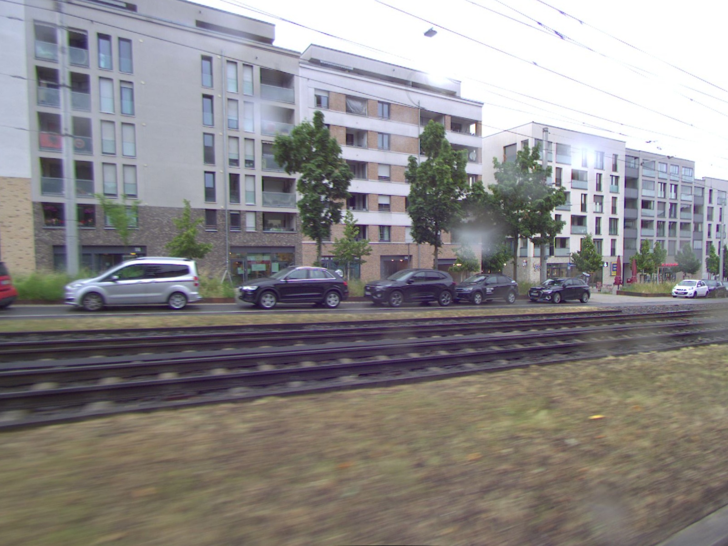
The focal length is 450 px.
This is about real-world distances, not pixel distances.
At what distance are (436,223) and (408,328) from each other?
14801mm

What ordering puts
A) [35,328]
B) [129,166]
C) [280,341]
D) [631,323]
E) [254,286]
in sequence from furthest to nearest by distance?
[129,166] → [254,286] → [631,323] → [35,328] → [280,341]

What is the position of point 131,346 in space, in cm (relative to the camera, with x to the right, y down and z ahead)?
(-382, 116, 764)

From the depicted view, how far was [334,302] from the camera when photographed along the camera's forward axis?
1835 cm

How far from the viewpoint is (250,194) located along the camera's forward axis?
38.2 m

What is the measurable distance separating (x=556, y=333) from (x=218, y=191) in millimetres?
32166

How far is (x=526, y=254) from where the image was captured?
54126mm

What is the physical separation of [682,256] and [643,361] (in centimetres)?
6518

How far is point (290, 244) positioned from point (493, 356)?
34.3 metres

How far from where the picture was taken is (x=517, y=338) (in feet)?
30.7

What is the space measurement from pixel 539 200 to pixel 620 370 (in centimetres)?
2081

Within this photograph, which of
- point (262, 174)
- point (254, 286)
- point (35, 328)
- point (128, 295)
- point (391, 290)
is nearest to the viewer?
point (35, 328)

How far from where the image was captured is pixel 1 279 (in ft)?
48.0

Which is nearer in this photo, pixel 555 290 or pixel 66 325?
pixel 66 325

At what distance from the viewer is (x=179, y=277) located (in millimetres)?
16199

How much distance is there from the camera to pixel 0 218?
30.6m

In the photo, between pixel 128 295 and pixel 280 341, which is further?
pixel 128 295

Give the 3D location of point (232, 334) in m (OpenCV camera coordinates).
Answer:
(-2.80, 1.26, 9.78)

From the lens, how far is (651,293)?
36.3 meters

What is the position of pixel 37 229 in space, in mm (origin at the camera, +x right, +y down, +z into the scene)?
(-21805, -2835, 31520)

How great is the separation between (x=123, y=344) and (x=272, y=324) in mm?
3203

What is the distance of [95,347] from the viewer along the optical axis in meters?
7.44

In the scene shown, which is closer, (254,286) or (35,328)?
(35,328)
